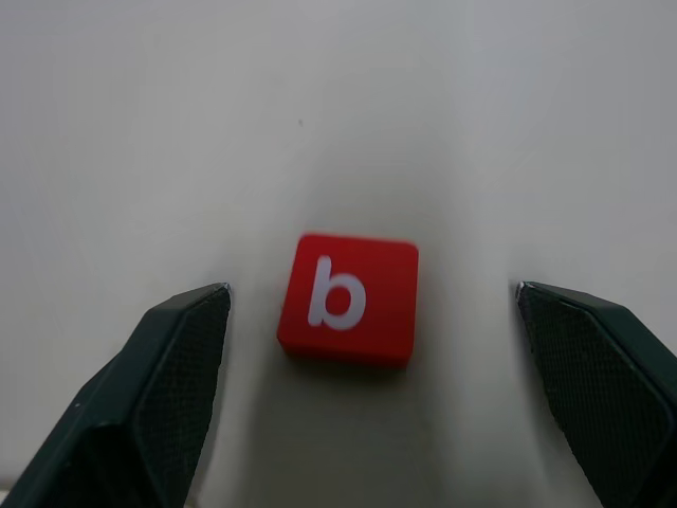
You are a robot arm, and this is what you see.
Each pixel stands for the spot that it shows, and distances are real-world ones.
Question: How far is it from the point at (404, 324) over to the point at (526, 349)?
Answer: 0.033 m

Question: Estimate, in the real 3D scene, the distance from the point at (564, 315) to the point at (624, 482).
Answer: 0.028 m

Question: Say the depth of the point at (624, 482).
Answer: 0.064 m

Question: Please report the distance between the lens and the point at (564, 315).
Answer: 0.079 m

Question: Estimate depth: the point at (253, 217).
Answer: 0.126 m

